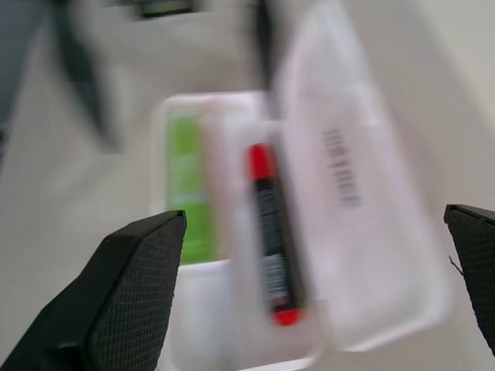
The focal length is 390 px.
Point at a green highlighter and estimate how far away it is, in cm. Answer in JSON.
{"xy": [186, 195], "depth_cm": 25.5}
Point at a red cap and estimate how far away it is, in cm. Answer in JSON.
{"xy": [260, 160], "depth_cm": 25.8}
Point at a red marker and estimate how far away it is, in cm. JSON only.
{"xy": [284, 286], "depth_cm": 21.4}
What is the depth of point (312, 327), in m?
0.21
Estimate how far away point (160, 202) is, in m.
0.25
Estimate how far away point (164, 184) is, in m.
0.26
